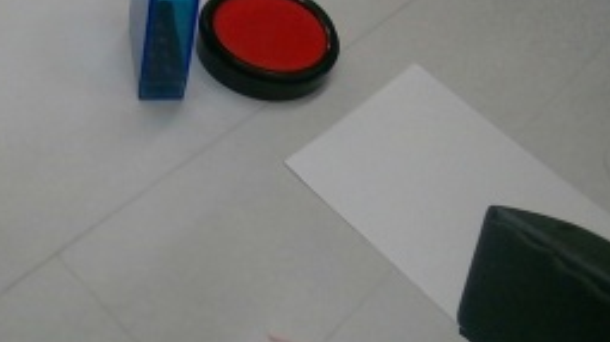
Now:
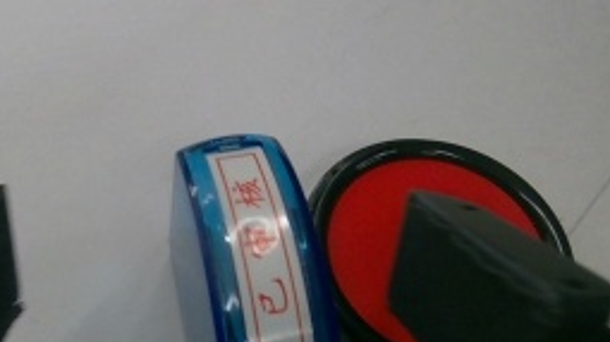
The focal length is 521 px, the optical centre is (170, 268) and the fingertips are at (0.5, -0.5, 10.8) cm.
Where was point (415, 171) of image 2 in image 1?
out of view
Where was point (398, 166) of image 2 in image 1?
out of view
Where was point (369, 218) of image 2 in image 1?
[233, 15]
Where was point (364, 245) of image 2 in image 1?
[230, 25]
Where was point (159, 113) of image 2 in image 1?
out of view
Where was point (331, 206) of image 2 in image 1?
[216, 7]
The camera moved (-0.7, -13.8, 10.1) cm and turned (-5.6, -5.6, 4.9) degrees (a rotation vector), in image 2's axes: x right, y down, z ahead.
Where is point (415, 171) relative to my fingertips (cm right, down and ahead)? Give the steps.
Match in image 1: out of view, so can't triangulate
Depth by eye ~ 13.9 cm
Right of the camera = (x - centre x) * depth / focal length = (415 - 170) * 13.9 / 521 = 6.5 cm
Down from the camera = (y - centre y) * depth / focal length = (171 - 268) * 13.9 / 521 = -2.6 cm
Offset = (right, down, depth) - fingertips = (6.5, -2.6, 13.9) - (0.5, -0.5, 10.8) = (6.0, -2.1, 3.1) cm
Between the fingers? no
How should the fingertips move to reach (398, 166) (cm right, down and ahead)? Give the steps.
Match in image 1: out of view, so can't triangulate
Depth by eye ~ 13.9 cm
Right of the camera = (x - centre x) * depth / focal length = (398 - 170) * 13.9 / 521 = 6.1 cm
Down from the camera = (y - centre y) * depth / focal length = (166 - 268) * 13.9 / 521 = -2.7 cm
Offset = (right, down, depth) - fingertips = (6.1, -2.7, 13.9) - (0.5, -0.5, 10.8) = (5.6, -2.2, 3.1) cm
Between the fingers? no
